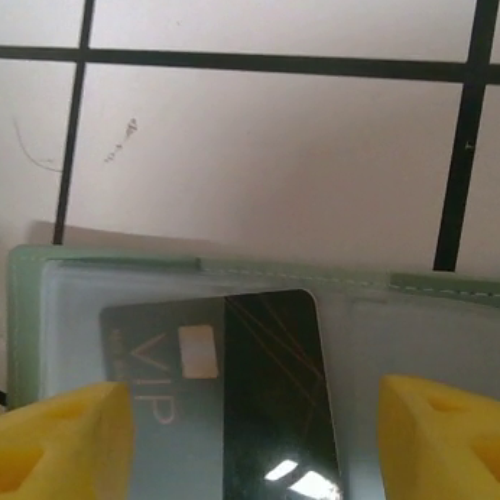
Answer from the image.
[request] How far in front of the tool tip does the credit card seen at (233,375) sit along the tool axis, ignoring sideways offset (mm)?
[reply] Approximately 23 mm.
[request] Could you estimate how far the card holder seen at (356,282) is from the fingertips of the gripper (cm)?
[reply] Distance is 3.5 cm.
